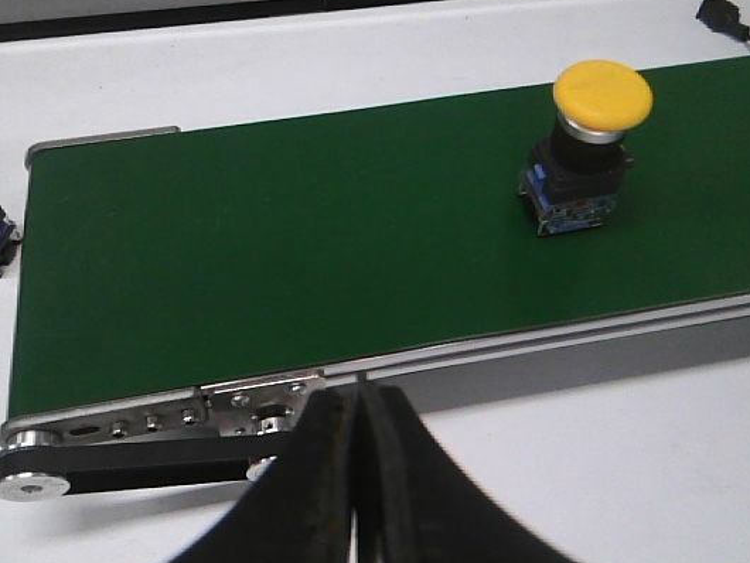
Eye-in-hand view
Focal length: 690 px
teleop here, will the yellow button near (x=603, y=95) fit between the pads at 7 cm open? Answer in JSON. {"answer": true}
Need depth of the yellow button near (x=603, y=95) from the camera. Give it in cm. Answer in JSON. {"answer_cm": 28.1}
